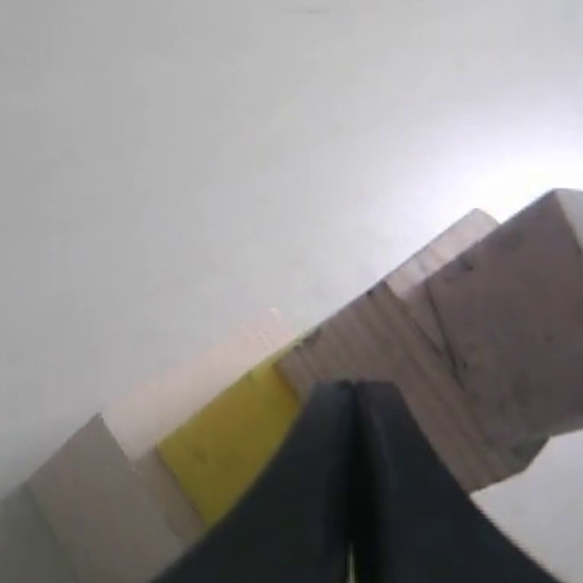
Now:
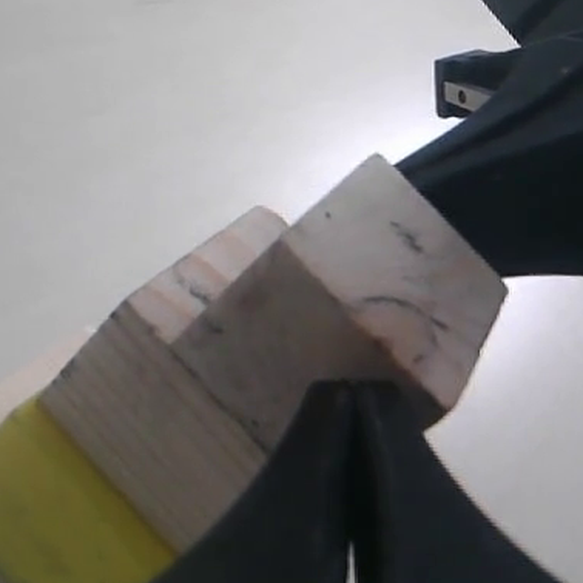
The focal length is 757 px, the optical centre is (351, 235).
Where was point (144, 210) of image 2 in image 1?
[298, 205]
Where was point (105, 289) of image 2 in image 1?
[263, 275]
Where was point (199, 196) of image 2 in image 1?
[346, 196]
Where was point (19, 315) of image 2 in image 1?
[191, 291]
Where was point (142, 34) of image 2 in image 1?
[302, 39]
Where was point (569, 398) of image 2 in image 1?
out of view
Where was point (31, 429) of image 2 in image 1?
[264, 390]
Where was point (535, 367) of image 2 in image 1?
out of view
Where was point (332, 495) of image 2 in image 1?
on the gripper
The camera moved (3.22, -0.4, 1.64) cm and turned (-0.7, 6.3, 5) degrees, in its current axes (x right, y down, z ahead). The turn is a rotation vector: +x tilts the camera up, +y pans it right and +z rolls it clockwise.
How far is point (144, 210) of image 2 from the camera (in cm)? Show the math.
In image 1: (298, 205)
Lens distortion: small
With the camera's turn undone = (298, 205) rotated by (0.7, -6.3, -5) degrees = (211, 204)
Parallax in x = 211 - 144 = 67 px
Pixels from centre = 211 - 351 = -140 px
Depth = (focal length × move right - pixels from centre × move ahead) / parallax = (757 × 3.22 - (-140) × 1.64) / 67 = (2437.54 - (-229.6)) / 67 = 2667.14 / 67 = 39.8 cm
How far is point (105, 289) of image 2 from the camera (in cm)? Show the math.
In image 1: (263, 275)
Lens distortion: small
With the camera's turn undone = (263, 275) rotated by (0.7, -6.3, -5) degrees = (181, 278)
Parallax in x = 181 - 105 = 76 px
Pixels from centre = 181 - 351 = -170 px
Depth = (focal length × move right - pixels from centre × move ahead) / parallax = (757 × 3.22 - (-170) × 1.64) / 76 = (2437.54 - (-278.8)) / 76 = 2716.34 / 76 = 35.7 cm
